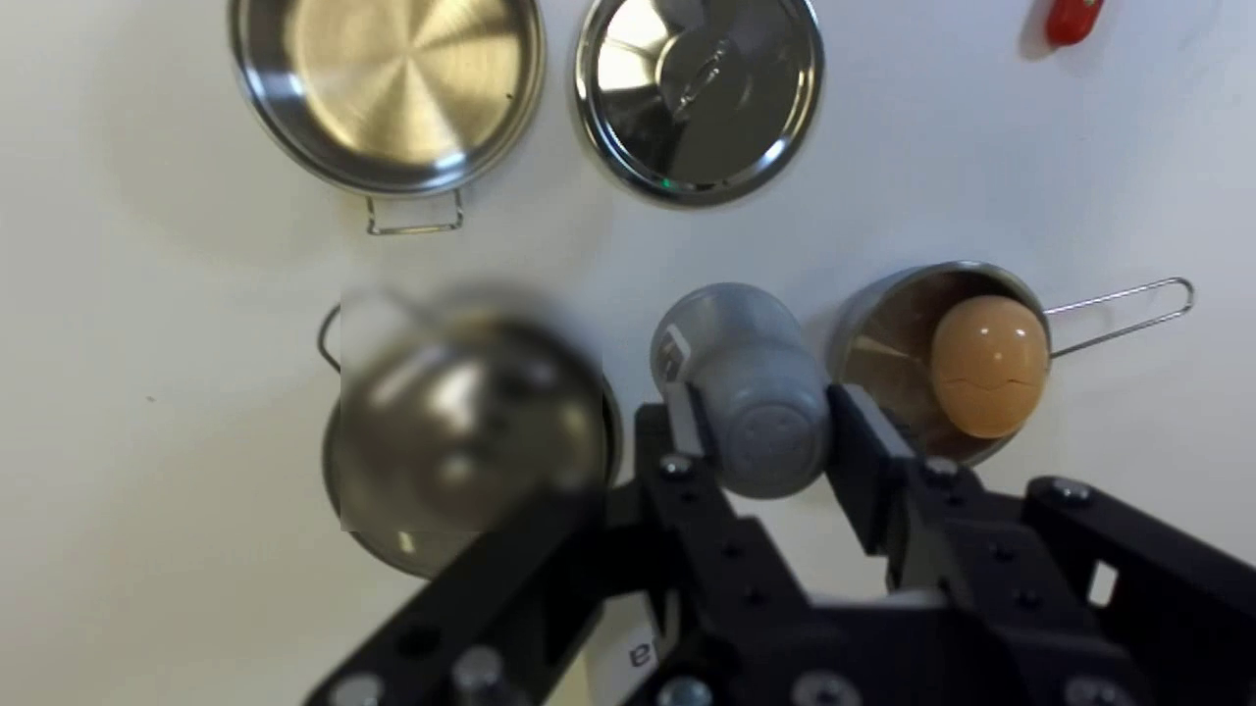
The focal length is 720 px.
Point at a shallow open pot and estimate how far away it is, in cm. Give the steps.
Pixel: (401, 87)
Edge pixels: (257, 117), (531, 117)
Apparent span = 531 - 257 = 274 px
Actual span: about 9.1 cm
Distance from the camera = focal length * actual span / apparent span = 720 * 9.1 / 274 = 23.9 cm
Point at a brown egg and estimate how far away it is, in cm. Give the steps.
Pixel: (990, 364)
Edge pixels: (990, 295), (990, 438)
Apparent span = 438 - 295 = 143 px
Actual span: about 6.0 cm
Distance from the camera = focal length * actual span / apparent span = 720 * 6.0 / 143 = 30.2 cm
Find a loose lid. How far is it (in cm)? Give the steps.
Pixel: (700, 98)
Edge pixels: (577, 103), (816, 103)
Apparent span = 816 - 577 = 239 px
Actual span: about 9.5 cm
Distance from the camera = focal length * actual span / apparent span = 720 * 9.5 / 239 = 28.6 cm
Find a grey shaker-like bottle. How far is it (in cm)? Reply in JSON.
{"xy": [731, 327], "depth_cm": 17.4}
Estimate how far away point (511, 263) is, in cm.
29.4
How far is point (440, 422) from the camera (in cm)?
22.4
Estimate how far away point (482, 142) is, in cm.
26.4
